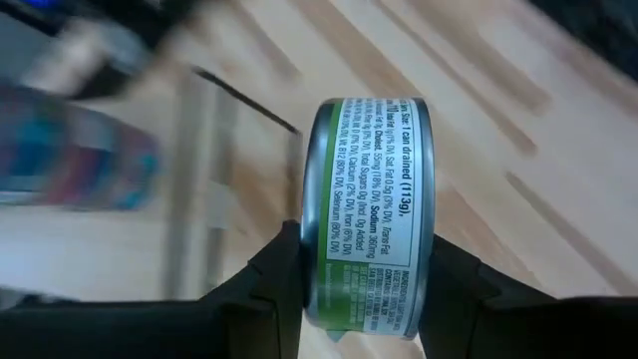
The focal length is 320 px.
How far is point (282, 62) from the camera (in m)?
0.430
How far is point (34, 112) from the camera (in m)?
0.196
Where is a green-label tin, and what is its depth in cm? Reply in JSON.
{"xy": [368, 208], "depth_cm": 8.0}
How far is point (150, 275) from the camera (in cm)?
27.2
